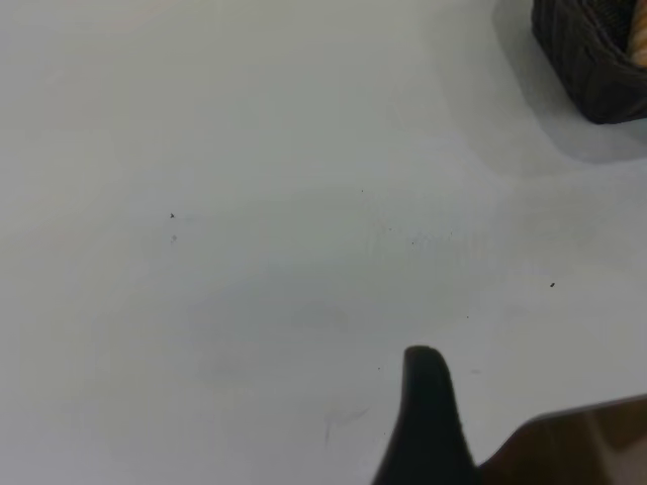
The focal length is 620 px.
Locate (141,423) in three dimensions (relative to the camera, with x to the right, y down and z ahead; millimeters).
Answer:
(-128, 118, 424)

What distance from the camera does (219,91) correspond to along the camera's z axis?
553 mm

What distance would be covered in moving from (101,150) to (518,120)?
35.4 centimetres

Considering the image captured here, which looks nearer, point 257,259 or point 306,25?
point 257,259

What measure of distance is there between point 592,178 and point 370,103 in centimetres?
19.4

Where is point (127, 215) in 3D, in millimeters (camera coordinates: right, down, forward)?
(-162, -27, 498)

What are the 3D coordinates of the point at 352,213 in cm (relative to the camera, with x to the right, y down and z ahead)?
(1.8, -2.9, 49.3)

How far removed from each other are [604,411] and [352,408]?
16.7 cm

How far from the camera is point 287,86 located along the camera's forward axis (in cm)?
55.4

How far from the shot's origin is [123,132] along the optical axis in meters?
0.535

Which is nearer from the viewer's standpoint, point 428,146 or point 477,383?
point 477,383

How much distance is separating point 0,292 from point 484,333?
360mm

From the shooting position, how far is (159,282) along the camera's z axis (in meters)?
0.471

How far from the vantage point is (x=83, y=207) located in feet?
1.647

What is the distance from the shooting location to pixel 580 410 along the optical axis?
1.377 feet

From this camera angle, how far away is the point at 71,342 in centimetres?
45.1

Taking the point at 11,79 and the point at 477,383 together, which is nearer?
the point at 477,383

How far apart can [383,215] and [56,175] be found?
272mm

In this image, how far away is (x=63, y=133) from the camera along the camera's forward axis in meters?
0.535

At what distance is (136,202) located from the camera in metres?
0.503

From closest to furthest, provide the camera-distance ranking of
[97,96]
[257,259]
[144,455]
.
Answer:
1. [144,455]
2. [257,259]
3. [97,96]

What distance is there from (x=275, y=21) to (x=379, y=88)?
0.126 m

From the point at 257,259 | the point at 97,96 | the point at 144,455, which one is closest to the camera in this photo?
the point at 144,455
